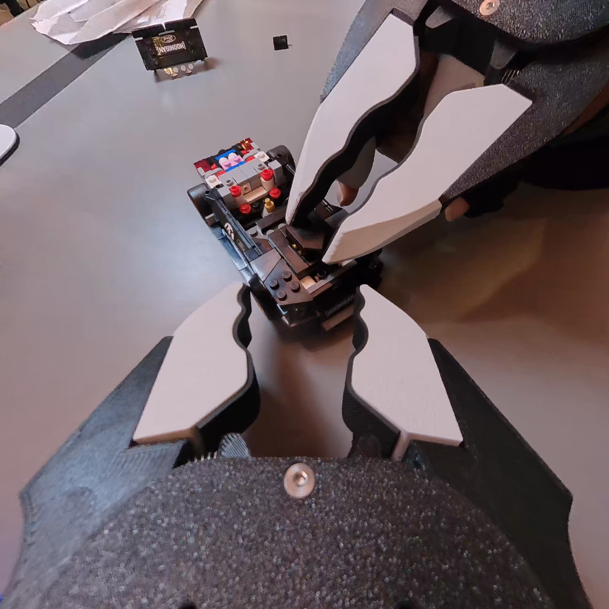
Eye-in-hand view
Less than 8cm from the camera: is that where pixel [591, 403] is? No.
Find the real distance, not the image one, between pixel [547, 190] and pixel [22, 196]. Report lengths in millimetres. Just about 420mm.
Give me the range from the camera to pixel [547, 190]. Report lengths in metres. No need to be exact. I'd estimate 0.19m.
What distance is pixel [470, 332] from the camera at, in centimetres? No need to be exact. Looks like 15cm.
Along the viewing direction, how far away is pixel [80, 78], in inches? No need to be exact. About 11in from the camera.
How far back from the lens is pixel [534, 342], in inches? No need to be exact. Around 6in.
